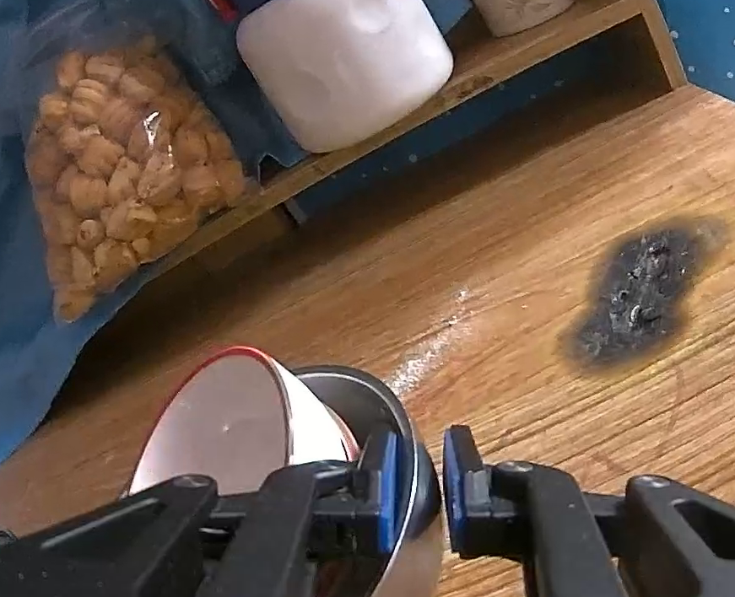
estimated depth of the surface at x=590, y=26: 34.0 cm
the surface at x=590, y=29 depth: 34.1 cm
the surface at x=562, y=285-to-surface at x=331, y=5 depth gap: 5.3 cm
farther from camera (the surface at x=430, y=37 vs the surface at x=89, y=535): the surface at x=430, y=37
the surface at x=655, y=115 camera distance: 34.0 cm
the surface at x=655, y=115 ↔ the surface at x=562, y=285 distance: 16.2 cm
